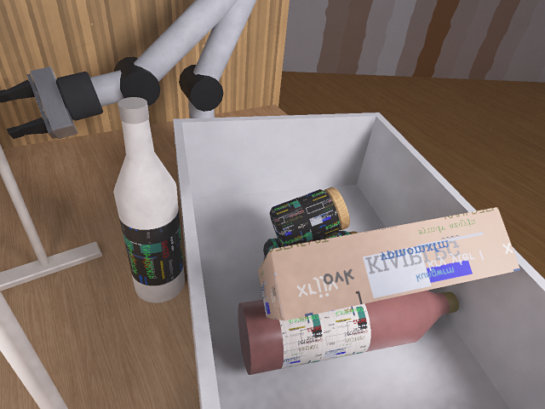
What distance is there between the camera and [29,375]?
214 millimetres

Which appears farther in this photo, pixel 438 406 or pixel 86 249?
pixel 86 249

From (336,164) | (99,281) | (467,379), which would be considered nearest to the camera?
(467,379)

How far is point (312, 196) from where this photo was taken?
53.6 cm

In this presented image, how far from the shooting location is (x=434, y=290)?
2.023 feet

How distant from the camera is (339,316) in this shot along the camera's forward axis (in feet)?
1.559

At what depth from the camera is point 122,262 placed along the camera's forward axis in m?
0.624

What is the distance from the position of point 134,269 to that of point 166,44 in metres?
0.372

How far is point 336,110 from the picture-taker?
2805 millimetres

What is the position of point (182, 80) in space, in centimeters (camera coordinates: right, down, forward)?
(-17.0, -23.4, 71.7)

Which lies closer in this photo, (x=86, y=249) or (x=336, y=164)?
(x=86, y=249)

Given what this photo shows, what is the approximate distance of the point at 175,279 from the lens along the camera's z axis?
1.840ft

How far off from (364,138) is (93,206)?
0.549 meters

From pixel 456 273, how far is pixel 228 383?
1.026 feet

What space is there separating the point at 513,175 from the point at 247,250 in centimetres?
225.0

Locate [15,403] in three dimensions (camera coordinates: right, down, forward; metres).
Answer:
(-0.301, 0.233, 0.446)

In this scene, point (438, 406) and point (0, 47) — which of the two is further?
point (0, 47)

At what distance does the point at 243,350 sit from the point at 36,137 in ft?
2.311

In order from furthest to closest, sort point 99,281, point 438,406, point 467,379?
point 99,281, point 467,379, point 438,406

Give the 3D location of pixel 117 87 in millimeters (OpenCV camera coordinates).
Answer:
(-260, -196, 634)

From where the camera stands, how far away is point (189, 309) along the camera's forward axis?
0.565 m

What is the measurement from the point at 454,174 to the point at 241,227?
76.23 inches

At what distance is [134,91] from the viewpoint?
64.1cm
